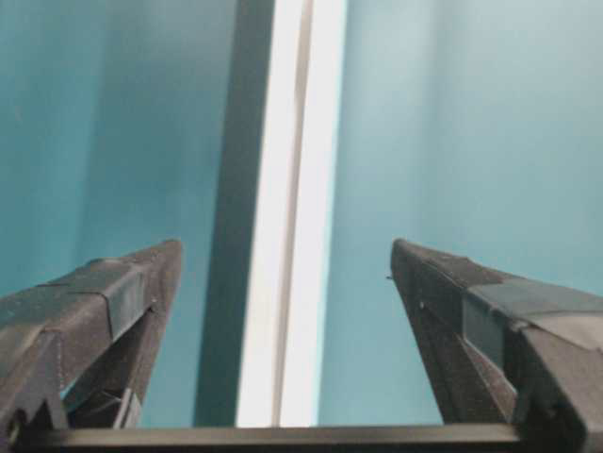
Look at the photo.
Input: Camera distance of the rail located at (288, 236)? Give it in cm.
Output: 29.5 cm
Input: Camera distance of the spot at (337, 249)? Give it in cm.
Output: 32.8 cm
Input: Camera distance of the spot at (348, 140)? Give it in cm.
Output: 34.4 cm
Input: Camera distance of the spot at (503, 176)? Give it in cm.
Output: 34.5 cm
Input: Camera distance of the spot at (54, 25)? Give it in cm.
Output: 33.7 cm
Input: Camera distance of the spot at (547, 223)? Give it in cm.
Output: 34.0 cm
